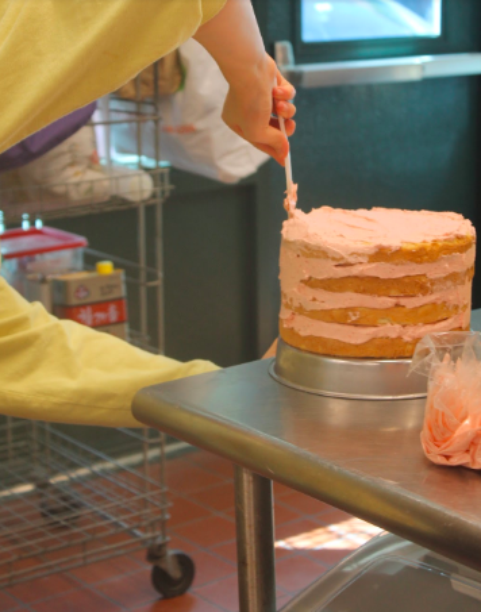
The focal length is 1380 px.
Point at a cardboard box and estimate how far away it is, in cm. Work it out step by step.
Position in the image: (92, 300)
Endpoints: (52, 284), (126, 314)
Span in pixels = √((126 − 52)² + (314 − 284)²) = 80 px
Real span ≈ 13.9 cm
Depth = focal length × real span ÷ span in pixels = 1380 × 13.9 ÷ 80 = 239.8 cm
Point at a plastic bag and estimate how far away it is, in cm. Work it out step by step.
Position in the image: (195, 126)
Endpoints: (180, 47), (226, 181)
Span in pixels = √((226 − 180)² + (181 − 47)²) = 142 px
Real span ≈ 24.7 cm
Depth = focal length × real span ÷ span in pixels = 1380 × 24.7 ÷ 142 = 240.0 cm
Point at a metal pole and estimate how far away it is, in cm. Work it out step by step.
Position in the image: (160, 214)
Endpoints: (157, 62), (162, 354)
Span in pixels = √((162 − 157)² + (354 − 62)²) = 292 px
Real span ≈ 52.7 cm
Depth = focal length × real span ÷ span in pixels = 1380 × 52.7 ÷ 292 = 249.1 cm
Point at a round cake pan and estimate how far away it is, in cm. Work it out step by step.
Position in the image: (346, 376)
Endpoints: (270, 366), (426, 387)
Span in pixels = √((426 − 270)² + (387 − 366)²) = 157 px
Real span ≈ 18.2 cm
Depth = focal length × real span ÷ span in pixels = 1380 × 18.2 ÷ 157 = 160.0 cm
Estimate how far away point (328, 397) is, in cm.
159.6
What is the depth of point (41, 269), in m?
2.401
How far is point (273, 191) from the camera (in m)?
3.081
